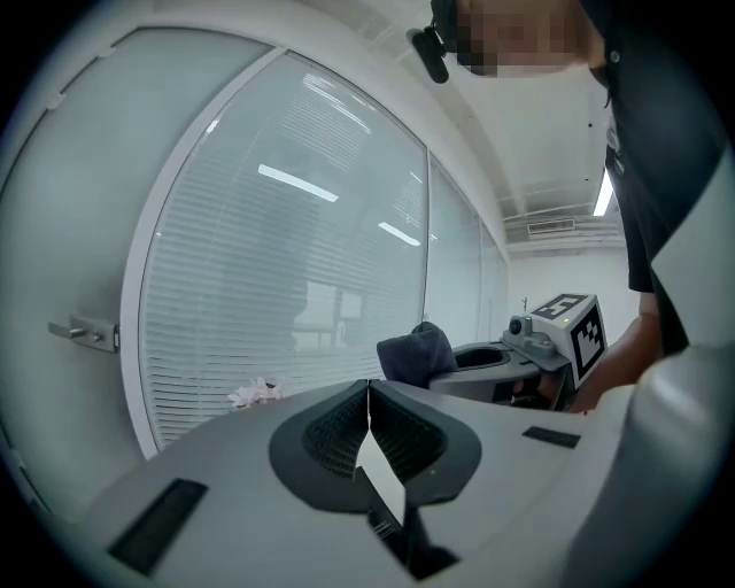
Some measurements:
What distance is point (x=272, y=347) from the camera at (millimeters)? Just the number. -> 449
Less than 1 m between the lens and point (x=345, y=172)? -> Yes.
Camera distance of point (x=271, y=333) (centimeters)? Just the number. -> 44.9
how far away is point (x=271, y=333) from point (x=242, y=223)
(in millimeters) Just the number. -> 316
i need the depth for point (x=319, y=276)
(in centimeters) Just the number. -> 53.9
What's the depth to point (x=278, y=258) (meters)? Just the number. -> 0.459
